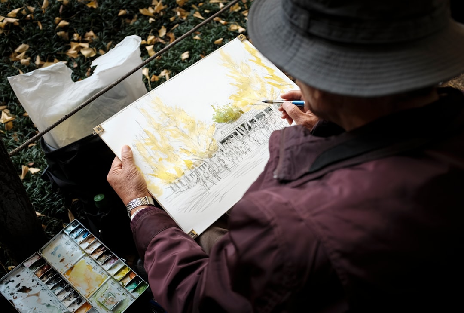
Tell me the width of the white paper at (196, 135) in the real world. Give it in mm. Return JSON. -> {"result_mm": 369}
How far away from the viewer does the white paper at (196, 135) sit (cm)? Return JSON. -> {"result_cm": 121.0}
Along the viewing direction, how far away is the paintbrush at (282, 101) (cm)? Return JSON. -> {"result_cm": 122.7}
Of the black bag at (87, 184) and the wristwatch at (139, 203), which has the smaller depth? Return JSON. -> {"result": "wristwatch"}
